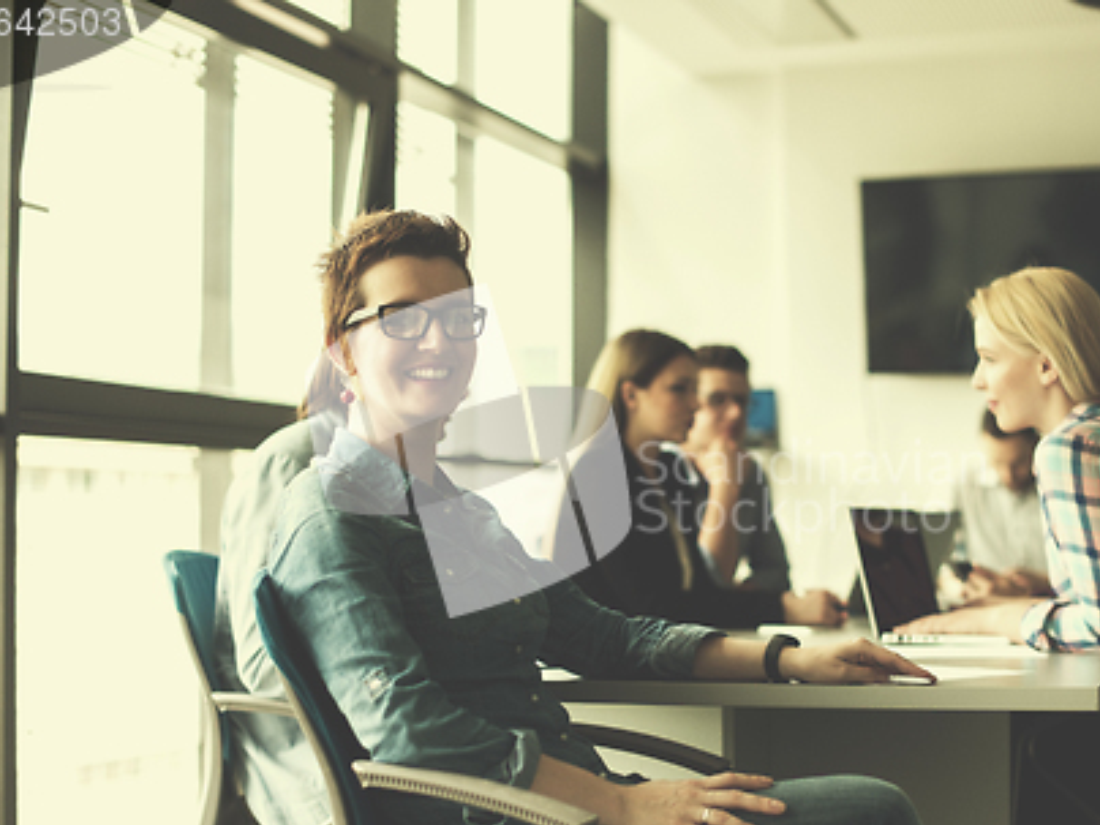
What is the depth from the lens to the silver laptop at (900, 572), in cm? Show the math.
Edges: (863, 507), (884, 637)
Physical span across the view: about 26.7 cm
Span in pixels = sqrt((884 - 863)^2 + (637 - 507)^2) = 132 px
Focal length: about 1210 px
Distance = focal length * physical span / span in pixels = 1210 * 26.7 / 132 = 244.8 cm
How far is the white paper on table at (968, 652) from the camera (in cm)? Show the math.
Edges: (898, 653), (1047, 653)
Physical span across the view: about 27.4 cm
Span in pixels = 1047 - 898 = 149 px
Distance = focal length * physical span / span in pixels = 1210 * 27.4 / 149 = 222.5 cm
